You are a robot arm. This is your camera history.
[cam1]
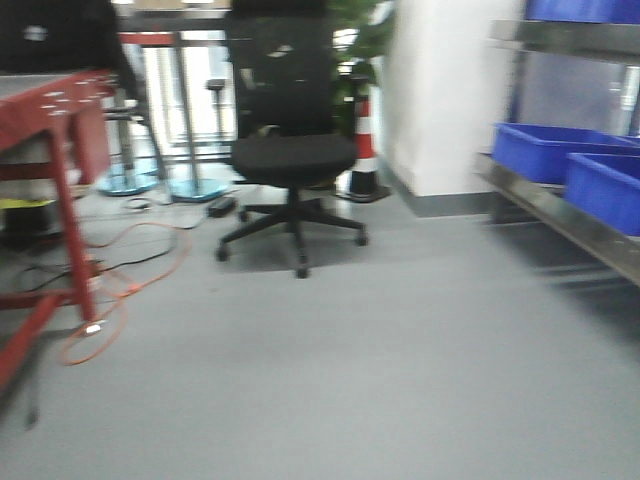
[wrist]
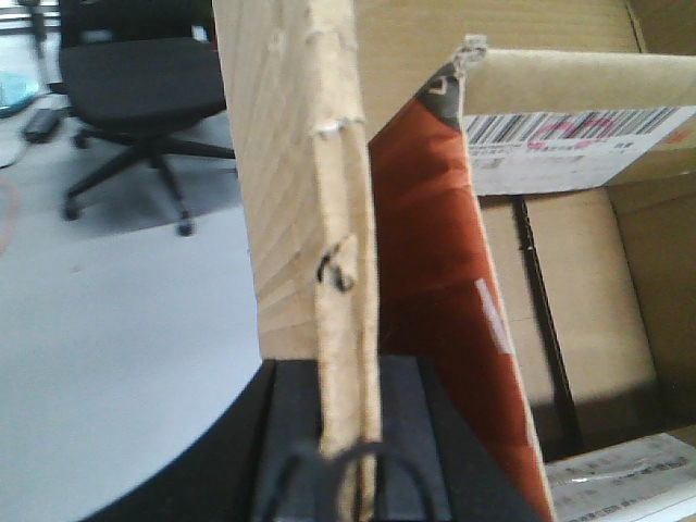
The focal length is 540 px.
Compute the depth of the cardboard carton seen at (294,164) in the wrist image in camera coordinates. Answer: Roughly 11.5 cm
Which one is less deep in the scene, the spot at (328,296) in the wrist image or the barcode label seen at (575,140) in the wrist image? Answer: The spot at (328,296) in the wrist image
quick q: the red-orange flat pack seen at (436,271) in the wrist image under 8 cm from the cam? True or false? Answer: False
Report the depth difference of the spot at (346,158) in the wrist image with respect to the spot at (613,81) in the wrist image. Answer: Roughly -11.1 cm
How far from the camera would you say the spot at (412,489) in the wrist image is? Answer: Roughly 7.2 cm
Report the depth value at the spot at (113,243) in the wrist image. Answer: Roughly 133.6 cm
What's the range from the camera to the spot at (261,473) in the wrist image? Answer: Roughly 7.7 cm
